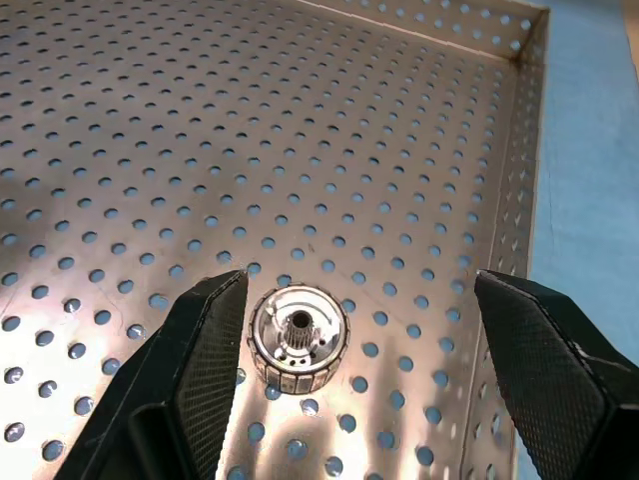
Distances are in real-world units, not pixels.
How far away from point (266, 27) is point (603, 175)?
239 millimetres

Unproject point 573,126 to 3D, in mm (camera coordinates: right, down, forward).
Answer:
(164, -73, 247)

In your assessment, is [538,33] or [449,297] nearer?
[449,297]

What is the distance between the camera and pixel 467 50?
0.949 feet

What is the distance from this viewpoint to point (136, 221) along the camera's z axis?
18.5 cm

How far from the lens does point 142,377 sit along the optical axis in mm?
62

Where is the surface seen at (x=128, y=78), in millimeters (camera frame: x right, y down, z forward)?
(-114, -99, 237)

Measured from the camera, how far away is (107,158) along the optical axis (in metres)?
0.202

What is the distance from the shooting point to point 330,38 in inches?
11.01

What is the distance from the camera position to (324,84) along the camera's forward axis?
9.88 inches

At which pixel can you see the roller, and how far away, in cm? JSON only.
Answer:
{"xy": [300, 337], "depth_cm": 14.2}

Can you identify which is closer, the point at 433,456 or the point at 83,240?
the point at 433,456

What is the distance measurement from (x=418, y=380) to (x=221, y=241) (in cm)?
10.5

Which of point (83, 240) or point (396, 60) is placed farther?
point (396, 60)

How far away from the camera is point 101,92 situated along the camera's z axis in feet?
0.746

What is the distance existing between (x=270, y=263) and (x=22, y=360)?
4.00 inches

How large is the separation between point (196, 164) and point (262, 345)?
108mm

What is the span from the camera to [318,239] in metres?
0.188
